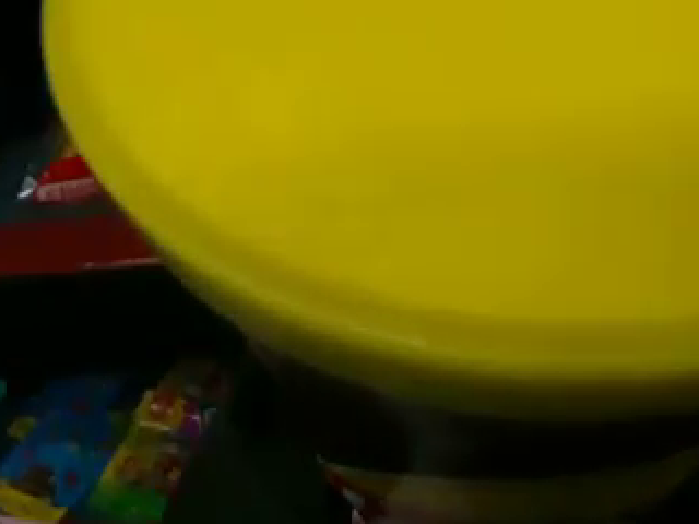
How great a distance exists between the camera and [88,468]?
0.91 meters

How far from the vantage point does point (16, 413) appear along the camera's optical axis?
3.243 feet

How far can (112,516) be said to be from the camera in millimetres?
838

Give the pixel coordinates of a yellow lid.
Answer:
(558,103)

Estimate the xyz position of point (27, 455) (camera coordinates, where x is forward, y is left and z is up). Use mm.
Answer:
(940, 397, -243)

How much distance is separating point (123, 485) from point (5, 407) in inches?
9.55

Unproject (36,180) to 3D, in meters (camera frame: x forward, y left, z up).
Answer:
(0.611, 0.253, 0.067)

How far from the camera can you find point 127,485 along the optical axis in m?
0.87

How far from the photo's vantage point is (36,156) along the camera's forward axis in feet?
2.05

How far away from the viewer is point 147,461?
0.89m

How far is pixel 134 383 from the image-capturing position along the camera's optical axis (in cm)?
99.1

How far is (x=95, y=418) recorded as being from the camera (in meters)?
0.96
